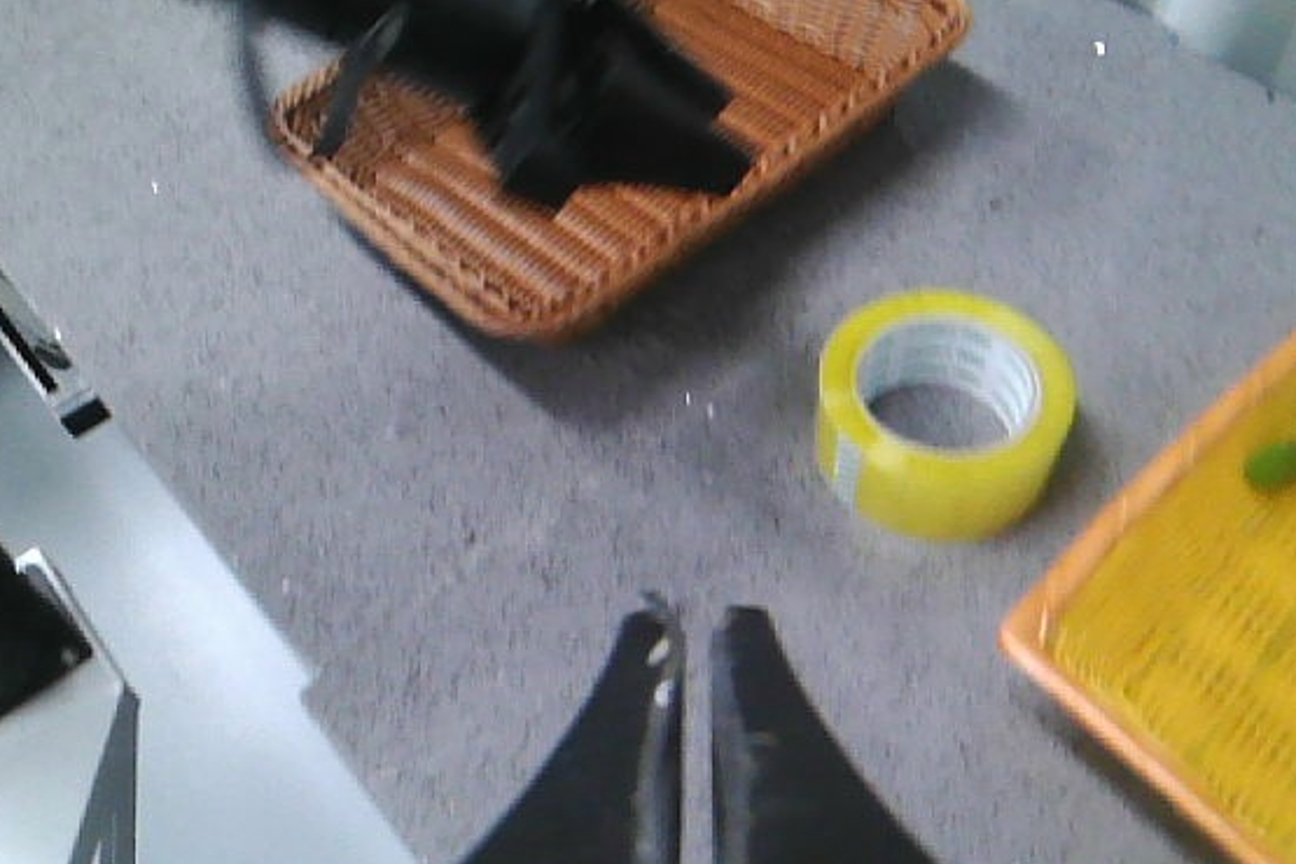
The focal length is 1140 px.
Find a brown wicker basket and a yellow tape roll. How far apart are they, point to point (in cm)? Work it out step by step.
Brown wicker basket: at (818, 26), depth: about 70.3 cm
Yellow tape roll: at (942, 337), depth: about 54.3 cm
Offset across the image: about 20.1 cm
Depth offset = 70.3 - 54.3 = 16.0 cm
Straight-line distance = sqrt(offset across the image^2 + depth offset^2) = sqrt(20.1^2 + 16.0^2) = 25.7 cm
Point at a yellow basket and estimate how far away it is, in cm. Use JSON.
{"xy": [1227, 629], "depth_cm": 46.6}
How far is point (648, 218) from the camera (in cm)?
63.1
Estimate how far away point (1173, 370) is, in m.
0.561
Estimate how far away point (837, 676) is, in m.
0.475
